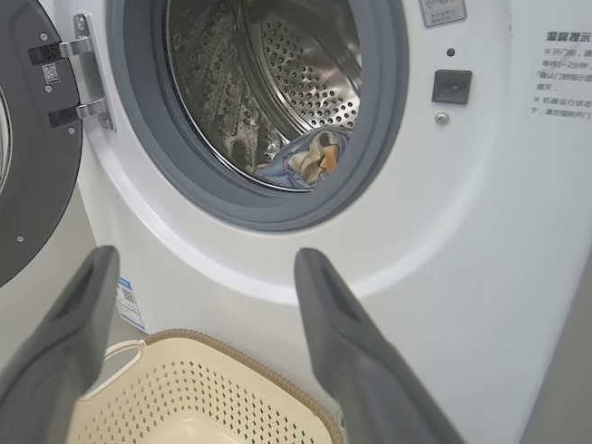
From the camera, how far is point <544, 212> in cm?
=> 30.6
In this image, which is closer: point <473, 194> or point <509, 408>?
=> point <473, 194>
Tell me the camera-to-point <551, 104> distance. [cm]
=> 27.5
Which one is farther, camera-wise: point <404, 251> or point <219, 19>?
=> point <219, 19>
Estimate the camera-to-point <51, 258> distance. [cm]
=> 91.9
